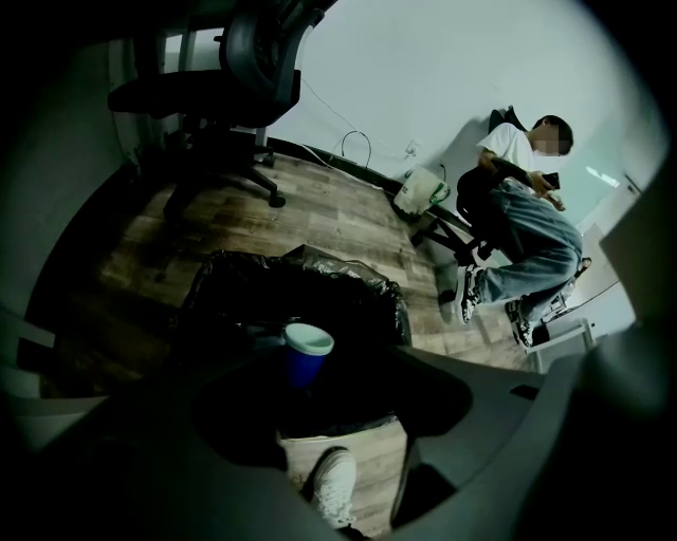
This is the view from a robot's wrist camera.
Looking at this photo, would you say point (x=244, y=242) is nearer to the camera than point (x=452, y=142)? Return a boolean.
True
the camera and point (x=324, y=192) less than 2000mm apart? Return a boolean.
True
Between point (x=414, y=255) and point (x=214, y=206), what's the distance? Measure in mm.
968
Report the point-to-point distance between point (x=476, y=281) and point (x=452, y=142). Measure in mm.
934
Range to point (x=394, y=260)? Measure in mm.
732
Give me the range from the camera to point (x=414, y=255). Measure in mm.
824
